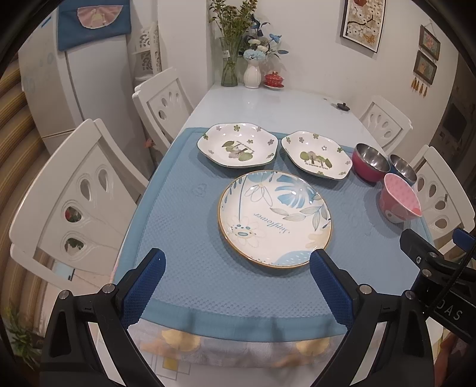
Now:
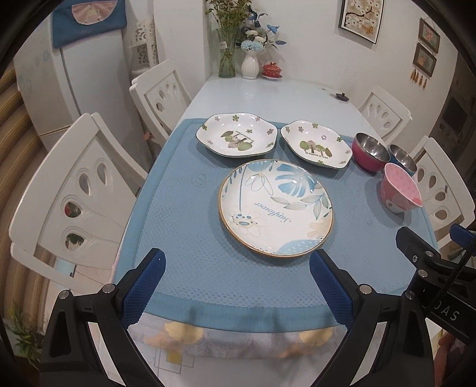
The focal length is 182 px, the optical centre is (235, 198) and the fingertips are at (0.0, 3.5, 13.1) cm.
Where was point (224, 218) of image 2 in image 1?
[223, 228]
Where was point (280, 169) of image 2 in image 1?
[280, 180]
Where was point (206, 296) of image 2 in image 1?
[203, 304]
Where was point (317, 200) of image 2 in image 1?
[317, 211]
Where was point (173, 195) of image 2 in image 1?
[173, 204]
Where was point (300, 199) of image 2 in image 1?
[299, 210]
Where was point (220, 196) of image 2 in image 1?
[220, 206]
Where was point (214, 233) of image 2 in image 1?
[212, 243]
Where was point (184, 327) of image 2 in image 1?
[181, 334]
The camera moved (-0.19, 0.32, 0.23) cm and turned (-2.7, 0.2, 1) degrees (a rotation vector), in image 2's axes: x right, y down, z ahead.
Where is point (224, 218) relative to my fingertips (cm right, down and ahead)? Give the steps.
Same point in image 1: (223, 228)
Lens distortion: small
Corrected for the turn = (223, 228) rotated by (2.7, -0.2, -1) degrees = (223, 219)
Shift in x = 223 - 224 = -1 px, too small to triangulate
Depth ~ 26.9 cm
Right of the camera = (x - centre x) * depth / focal length = (224 - 235) * 26.9 / 182 = -1.6 cm
Down from the camera = (y - centre y) * depth / focal length = (218 - 198) * 26.9 / 182 = 3.0 cm
From the fingertips = (right, down, depth) - fingertips = (-1.6, 3.0, 26.9) - (0.0, 3.5, 13.1) = (-1.6, -0.5, 13.8) cm
Would closing now pinch that exact spot? no
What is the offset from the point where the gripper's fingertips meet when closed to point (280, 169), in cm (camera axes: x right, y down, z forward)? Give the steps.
Same point in image 1: (280, 180)
Lens distortion: small
Corrected for the turn = (280, 180) rotated by (2.7, -0.2, -1) degrees = (279, 171)
Shift in y = 171 - 169 = 2 px, too small to triangulate
Depth ~ 35.2 cm
Right of the camera ~ 8.9 cm
Down from the camera ~ -5.8 cm
From the fingertips = (right, down, depth) - fingertips = (8.9, -5.8, 35.2) - (0.0, 3.5, 13.1) = (8.9, -9.3, 22.1) cm
Would closing now pinch that exact spot? no
